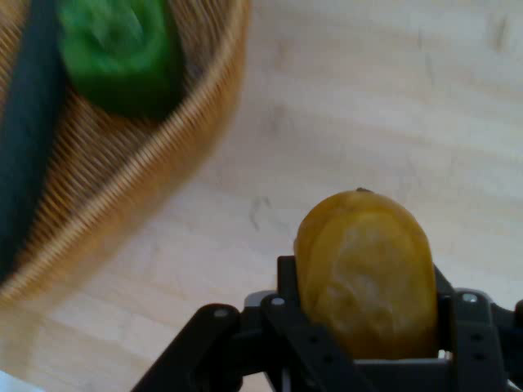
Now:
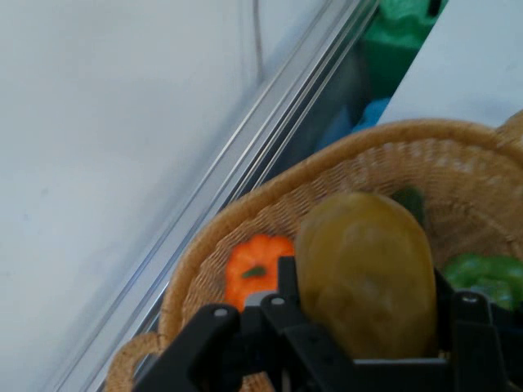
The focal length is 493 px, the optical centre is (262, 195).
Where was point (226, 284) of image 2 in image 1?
out of view
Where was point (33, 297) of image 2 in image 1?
out of view
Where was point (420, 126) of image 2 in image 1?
out of view
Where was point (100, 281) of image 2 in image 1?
out of view
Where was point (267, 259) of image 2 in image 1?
out of view
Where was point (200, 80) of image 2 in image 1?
out of view
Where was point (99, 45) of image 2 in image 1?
out of view
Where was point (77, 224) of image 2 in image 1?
out of view
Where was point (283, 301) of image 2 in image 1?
on the gripper
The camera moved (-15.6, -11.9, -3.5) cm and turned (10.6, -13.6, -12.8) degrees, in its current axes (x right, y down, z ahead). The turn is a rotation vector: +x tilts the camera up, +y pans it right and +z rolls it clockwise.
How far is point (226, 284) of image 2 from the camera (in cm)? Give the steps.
Same point in image 1: out of view, so can't triangulate
Depth by eye ~ 45.8 cm
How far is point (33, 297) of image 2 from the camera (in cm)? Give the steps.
Same point in image 1: out of view, so can't triangulate
Depth by eye ~ 52.6 cm
